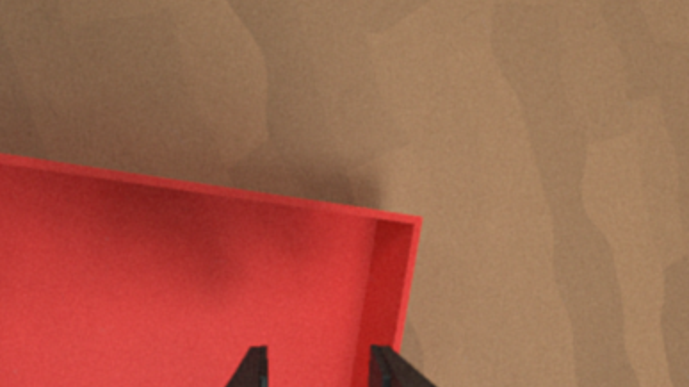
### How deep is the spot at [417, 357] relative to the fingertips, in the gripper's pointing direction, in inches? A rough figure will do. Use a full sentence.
Counting only the direction the gripper points, the spot at [417, 357] is ahead of the jaw tips by 2 in.

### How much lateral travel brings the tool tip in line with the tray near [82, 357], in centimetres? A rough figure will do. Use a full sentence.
The arm's lateral step to align the jaws with the tray near [82, 357] is 7 cm to the left.

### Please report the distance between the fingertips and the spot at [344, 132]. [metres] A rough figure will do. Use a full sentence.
The gap from the gripper tips to the spot at [344, 132] is around 0.08 m.

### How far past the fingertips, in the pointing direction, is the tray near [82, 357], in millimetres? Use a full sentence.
The forward distance from the fingertips along the approach axis to the tray near [82, 357] is 22 mm.

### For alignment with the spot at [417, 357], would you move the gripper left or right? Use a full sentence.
To reach the spot at [417, 357], the hand has to go right.

